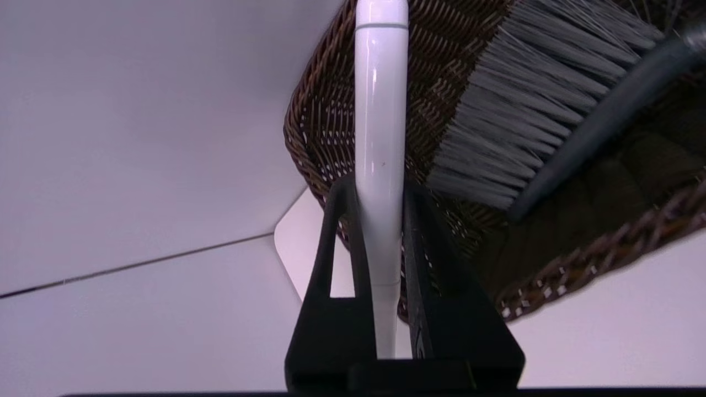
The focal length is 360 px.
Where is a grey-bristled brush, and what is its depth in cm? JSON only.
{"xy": [577, 64], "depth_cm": 16.0}
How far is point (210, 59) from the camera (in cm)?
21.5
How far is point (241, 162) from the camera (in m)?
0.322
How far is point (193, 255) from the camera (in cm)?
42.3
